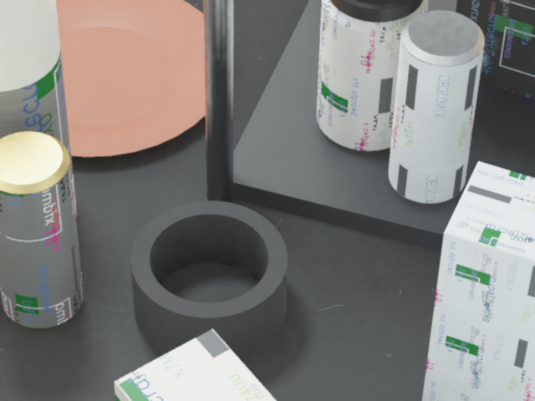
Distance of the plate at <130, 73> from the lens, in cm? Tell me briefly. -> The depth of the plate at <130, 73> is 126.3 centimetres.
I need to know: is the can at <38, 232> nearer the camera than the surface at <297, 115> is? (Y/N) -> Y
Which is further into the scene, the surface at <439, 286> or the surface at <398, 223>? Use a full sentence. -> Comparing how far the surface at <439, 286> and the surface at <398, 223> are from the camera, the farther is the surface at <398, 223>.
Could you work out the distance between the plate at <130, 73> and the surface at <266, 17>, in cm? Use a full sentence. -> The 3D distance between the plate at <130, 73> and the surface at <266, 17> comes to 12.3 centimetres.
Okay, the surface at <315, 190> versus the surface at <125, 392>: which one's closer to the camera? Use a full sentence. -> Looking at the surface at <315, 190> and the surface at <125, 392>, what sits nearer the lens is the surface at <125, 392>.
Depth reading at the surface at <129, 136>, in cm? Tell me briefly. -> The depth of the surface at <129, 136> is 120.5 centimetres.
